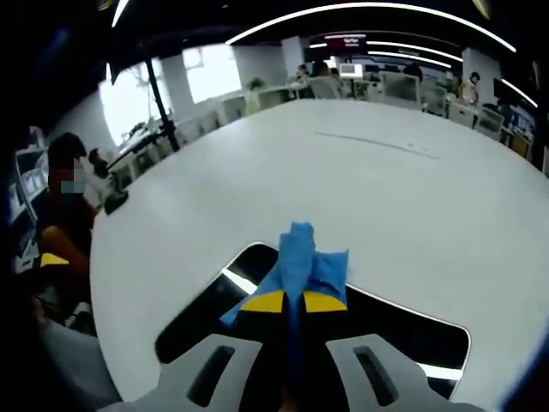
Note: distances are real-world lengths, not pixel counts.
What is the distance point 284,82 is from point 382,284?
633.4 centimetres

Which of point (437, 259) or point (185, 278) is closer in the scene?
point (437, 259)

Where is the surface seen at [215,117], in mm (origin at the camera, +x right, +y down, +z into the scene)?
(-1745, -2387, 3978)

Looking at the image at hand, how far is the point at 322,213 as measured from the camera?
20.3 centimetres

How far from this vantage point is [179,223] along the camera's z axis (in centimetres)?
23.3

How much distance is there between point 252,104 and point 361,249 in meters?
3.873

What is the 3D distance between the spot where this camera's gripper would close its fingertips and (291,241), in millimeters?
34

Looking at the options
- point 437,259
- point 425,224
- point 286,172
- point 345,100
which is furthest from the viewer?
point 345,100

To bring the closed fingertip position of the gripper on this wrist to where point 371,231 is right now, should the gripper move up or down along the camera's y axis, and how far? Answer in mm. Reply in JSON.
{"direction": "up", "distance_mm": 34}

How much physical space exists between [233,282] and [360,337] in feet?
0.394

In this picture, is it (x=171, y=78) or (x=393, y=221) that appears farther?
(x=171, y=78)

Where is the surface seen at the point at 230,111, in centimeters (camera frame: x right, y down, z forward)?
(-128.7, -238.3, 376.2)

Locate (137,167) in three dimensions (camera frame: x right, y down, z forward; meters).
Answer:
(-1.584, -0.462, 1.456)

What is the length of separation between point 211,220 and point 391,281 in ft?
0.713

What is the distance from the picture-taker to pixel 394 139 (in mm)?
339

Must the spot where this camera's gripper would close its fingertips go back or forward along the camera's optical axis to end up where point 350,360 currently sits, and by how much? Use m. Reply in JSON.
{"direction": "back", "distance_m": 0.084}

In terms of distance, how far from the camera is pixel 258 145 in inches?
16.00

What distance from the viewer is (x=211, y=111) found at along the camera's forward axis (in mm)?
3845

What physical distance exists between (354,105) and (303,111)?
0.848ft

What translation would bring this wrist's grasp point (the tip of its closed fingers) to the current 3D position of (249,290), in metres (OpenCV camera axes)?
(-0.040, 0.011, 0.012)

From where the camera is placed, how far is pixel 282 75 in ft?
15.460

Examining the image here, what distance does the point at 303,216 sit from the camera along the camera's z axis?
20.3 cm

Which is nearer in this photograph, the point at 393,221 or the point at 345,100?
the point at 393,221

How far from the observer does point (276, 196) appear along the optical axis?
240 mm

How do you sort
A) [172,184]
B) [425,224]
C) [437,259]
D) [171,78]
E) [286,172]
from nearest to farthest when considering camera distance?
1. [437,259]
2. [425,224]
3. [286,172]
4. [172,184]
5. [171,78]

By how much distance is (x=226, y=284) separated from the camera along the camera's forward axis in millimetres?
146

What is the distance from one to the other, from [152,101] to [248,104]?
7.030ft
